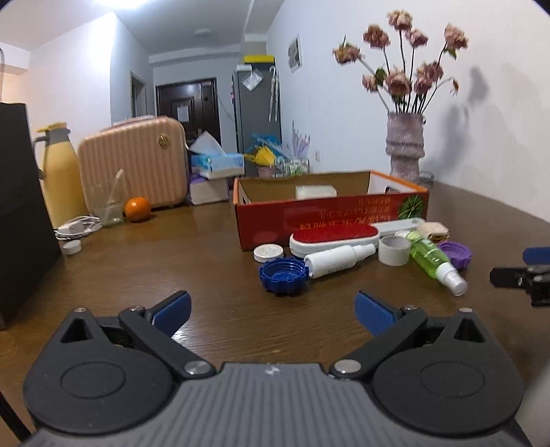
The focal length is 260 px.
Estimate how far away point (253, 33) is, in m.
2.96
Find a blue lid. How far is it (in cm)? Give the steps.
Pixel: (285, 275)
Edge pixels: (259, 275), (308, 275)
Span in the image = 308 − 259 = 49 px
Actual span ≈ 5.1 cm
Depth = focal length × actual span ÷ span in the image = 260 × 5.1 ÷ 49 = 27.1 cm
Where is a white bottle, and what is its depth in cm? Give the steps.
Pixel: (323, 263)
Edge pixels: (337, 247), (344, 269)
Span in the image = √((344 − 337)² + (269 − 247)²) = 23 px
Actual span ≈ 2.7 cm
Depth = focal length × actual span ÷ span in the image = 260 × 2.7 ÷ 23 = 30.5 cm
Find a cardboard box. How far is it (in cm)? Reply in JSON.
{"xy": [268, 211], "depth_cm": 34.8}
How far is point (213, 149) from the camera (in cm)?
60.7
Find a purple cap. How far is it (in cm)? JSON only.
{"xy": [459, 253], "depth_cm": 26.9}
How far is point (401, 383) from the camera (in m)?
0.05
